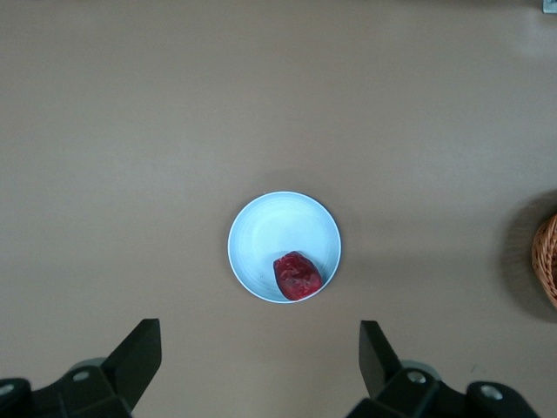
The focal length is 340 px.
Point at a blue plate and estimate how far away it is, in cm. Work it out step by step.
Position in the image: (281, 222)
Edges: (228, 247), (340, 247)
Apparent span = 340 - 228 = 112 px
Real span: about 19.9 cm
Depth = focal length * real span / apparent span = 340 * 19.9 / 112 = 60.4 cm
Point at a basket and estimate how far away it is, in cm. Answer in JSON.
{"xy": [544, 246], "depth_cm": 54.8}
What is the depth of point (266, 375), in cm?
63.3
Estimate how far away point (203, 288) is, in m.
0.624
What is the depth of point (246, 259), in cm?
61.0
